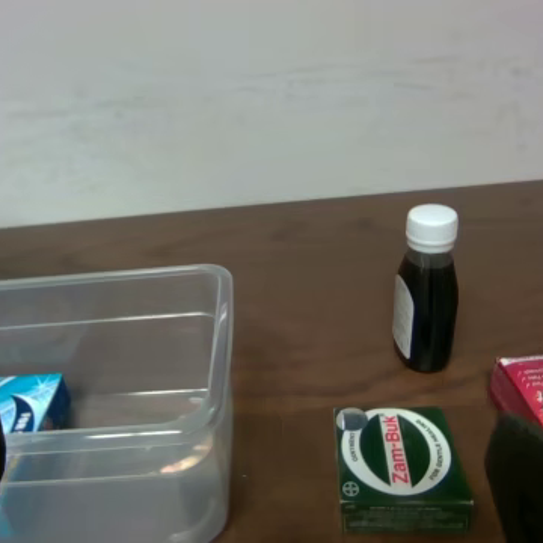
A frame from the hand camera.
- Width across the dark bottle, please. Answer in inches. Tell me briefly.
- roughly 1.4 inches
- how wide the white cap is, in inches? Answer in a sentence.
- It's about 1.1 inches across.
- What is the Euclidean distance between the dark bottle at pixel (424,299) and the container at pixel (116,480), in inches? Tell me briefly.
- Somewhere around 8.3 inches.
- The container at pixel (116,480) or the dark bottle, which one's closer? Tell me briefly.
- Going with the container.
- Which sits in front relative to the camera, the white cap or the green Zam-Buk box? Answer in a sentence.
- Pretty sure it's the green Zam-Buk box.
